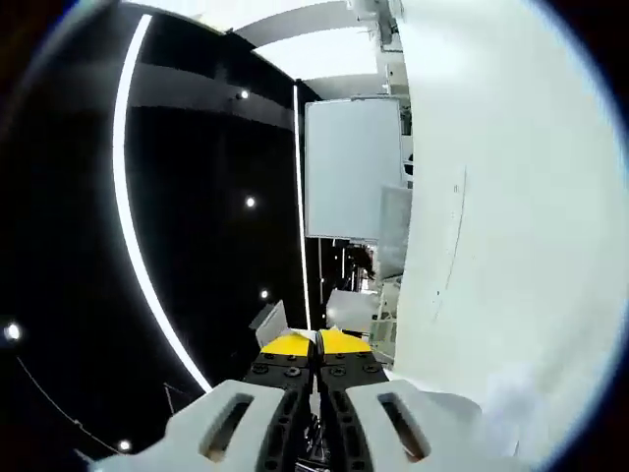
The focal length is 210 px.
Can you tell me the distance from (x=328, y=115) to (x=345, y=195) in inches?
20.63

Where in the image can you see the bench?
[511,246]

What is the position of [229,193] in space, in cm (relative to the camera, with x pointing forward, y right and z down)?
(268.3, -120.2, -63.8)

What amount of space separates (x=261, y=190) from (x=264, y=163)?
18.65 inches

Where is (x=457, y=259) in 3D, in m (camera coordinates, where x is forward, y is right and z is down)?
(0.273, 0.227, 0.033)

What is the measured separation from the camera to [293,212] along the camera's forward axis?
4.28 metres

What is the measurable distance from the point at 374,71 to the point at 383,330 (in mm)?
4969

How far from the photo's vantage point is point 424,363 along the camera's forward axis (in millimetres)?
335

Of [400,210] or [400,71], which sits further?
[400,71]

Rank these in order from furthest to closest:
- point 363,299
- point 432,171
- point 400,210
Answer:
point 363,299 → point 400,210 → point 432,171

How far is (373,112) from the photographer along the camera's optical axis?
1038 millimetres

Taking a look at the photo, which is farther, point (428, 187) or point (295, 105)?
point (295, 105)

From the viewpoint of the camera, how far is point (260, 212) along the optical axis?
3.36 meters

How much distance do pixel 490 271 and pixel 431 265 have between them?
28.9cm

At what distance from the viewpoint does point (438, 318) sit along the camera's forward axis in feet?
1.05

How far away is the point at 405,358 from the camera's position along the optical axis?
529 millimetres

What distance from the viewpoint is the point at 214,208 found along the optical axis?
8.107 feet

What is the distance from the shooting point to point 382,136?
106.0 centimetres
